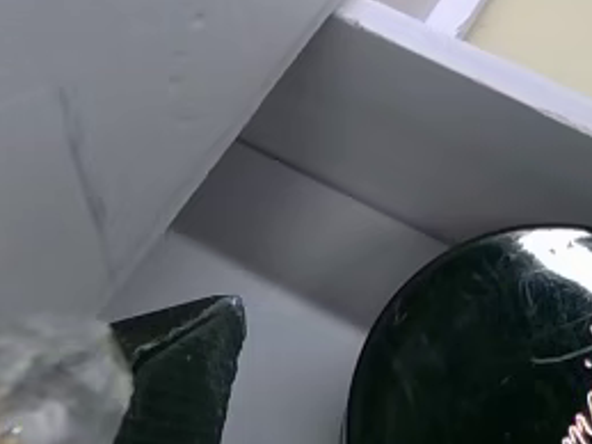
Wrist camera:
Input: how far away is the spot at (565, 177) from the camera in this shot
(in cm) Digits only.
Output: 11.2
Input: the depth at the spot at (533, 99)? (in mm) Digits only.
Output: 106
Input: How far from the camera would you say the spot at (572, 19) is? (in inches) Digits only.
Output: 7.3
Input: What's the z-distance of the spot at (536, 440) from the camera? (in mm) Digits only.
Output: 85
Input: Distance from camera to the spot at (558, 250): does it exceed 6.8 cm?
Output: yes
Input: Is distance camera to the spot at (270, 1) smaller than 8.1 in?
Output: yes
